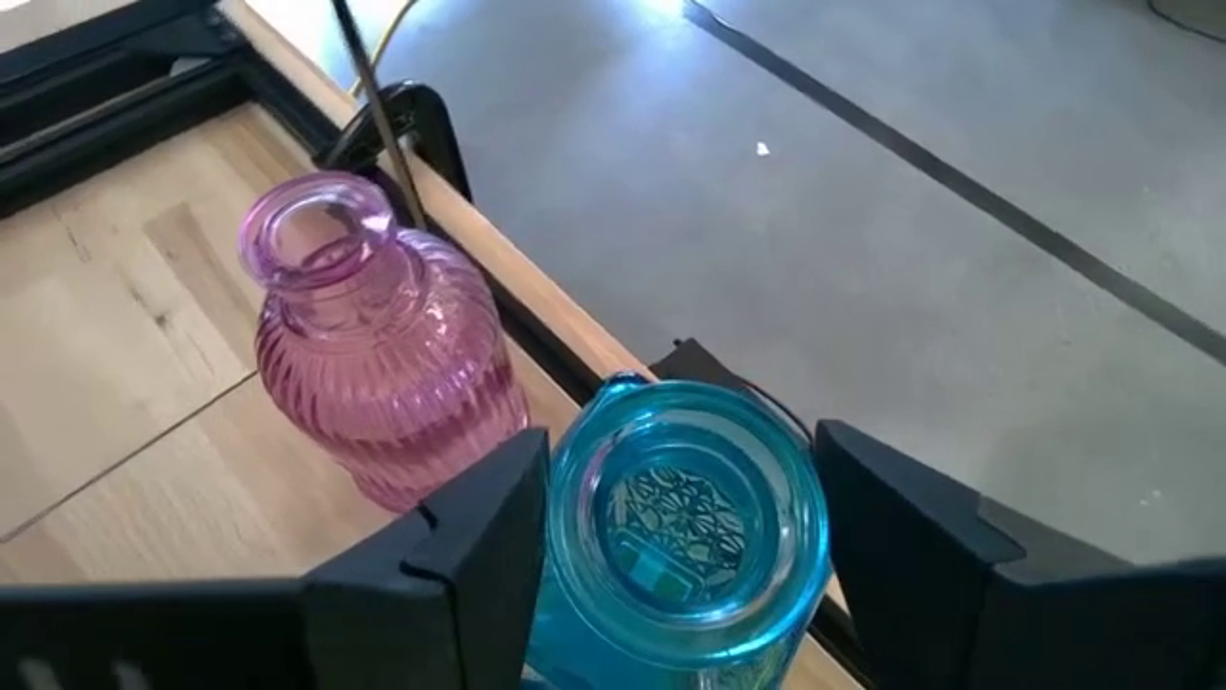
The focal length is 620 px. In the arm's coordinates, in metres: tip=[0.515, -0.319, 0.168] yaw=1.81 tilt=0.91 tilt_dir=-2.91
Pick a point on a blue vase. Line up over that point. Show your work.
Blue vase: pixel (686, 539)
Going straight down, the gripper lands at: (685, 451)
Gap right in the image ≈ -0.001 m
Gap up in the image ≈ -0.015 m
Image right, in the arm's axes = (cos(yaw), sin(yaw)) = (cos(1.81), sin(1.81)) = (-0.237, 0.972)
Image up, in the arm's axes = (-sin(yaw), cos(yaw)) = (-0.972, -0.237)
Move = gap right * image right + gap up * image up = -0.001 * (-0.237, 0.972) + (-0.015) * (-0.972, -0.237) = (0.015, 0.003) m
Goal = tip + move = (0.515, -0.319) + (0.015, 0.003) = (0.530, -0.316) m
Distance to move = sqrt(0.015^2 + 0.003^2) = 0.015 m
Lined up before moving (within 0.02 m)? 0.015 < 0.02, so yes
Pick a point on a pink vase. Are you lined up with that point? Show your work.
Pink vase: pixel (380, 347)
Going straight down, the gripper lands at: (685, 451)
Gap right in the image ≈ -0.067 m
Gap up in the image ≈ 0.033 m
Image right, in the arm's axes = (cos(yaw), sin(yaw)) = (cos(1.81), sin(1.81)) = (-0.237, 0.972)
Image up, in the arm's axes = (-sin(yaw), cos(yaw)) = (-0.972, -0.237)
Move = gap right * image right + gap up * image up = -0.067 * (-0.237, 0.972) + 0.033 * (-0.972, -0.237) = (-0.016, -0.073) m
Goal = tip + move = (0.515, -0.319) + (-0.016, -0.073) = (0.499, -0.392) m
Distance to move = sqrt((-0.016)^2 + (-0.073)^2) = 0.075 m
Lined up (within 0.02 m)? 0.075 >= 0.02, so no
